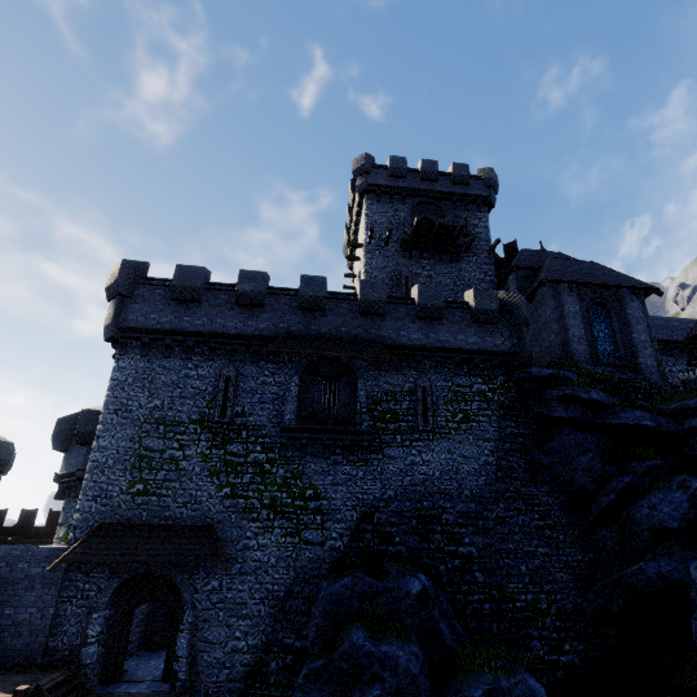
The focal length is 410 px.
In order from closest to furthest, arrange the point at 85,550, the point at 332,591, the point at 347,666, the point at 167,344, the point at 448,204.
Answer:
the point at 347,666 < the point at 332,591 < the point at 85,550 < the point at 167,344 < the point at 448,204

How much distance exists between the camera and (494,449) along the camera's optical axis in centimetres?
1914

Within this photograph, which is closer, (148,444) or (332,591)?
(332,591)

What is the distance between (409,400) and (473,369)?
3825mm

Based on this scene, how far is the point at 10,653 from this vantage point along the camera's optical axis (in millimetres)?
14668

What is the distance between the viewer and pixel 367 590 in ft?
46.5

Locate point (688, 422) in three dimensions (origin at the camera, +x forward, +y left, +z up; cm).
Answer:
(1676, -1449, -314)

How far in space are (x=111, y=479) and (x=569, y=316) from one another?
23570mm

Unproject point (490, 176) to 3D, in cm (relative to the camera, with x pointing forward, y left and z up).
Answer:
(3300, -1136, 1358)

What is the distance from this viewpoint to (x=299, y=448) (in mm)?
18494

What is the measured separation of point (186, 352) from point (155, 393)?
2.31 m

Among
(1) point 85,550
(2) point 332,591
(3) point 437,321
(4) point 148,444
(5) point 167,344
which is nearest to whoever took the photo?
(2) point 332,591

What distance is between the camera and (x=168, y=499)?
17.2 m

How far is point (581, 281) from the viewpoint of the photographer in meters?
22.9

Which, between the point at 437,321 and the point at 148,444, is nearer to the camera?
the point at 148,444

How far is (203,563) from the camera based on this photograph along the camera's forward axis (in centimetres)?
1634

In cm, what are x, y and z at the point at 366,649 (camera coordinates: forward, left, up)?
(1232, -58, -932)

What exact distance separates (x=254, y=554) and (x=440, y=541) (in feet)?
25.2

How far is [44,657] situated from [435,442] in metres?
16.9

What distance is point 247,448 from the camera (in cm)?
1833

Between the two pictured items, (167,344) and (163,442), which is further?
(167,344)

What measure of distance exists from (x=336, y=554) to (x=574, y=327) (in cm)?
1681

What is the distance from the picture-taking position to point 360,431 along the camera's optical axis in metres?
18.4
